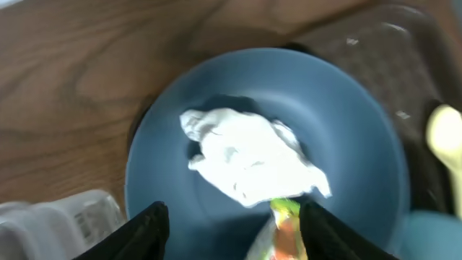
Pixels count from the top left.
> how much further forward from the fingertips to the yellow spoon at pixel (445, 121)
12.2 centimeters
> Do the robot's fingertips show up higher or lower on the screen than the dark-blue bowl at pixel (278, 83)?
Lower
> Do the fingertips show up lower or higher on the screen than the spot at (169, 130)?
Lower
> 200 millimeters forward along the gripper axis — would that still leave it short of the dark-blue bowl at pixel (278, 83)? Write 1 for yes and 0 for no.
0
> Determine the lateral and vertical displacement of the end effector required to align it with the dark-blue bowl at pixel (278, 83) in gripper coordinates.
Right: 3.9 centimeters, up: 2.1 centimeters
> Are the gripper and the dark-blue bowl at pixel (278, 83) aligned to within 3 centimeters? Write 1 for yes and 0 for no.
0
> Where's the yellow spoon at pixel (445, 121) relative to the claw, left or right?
Right
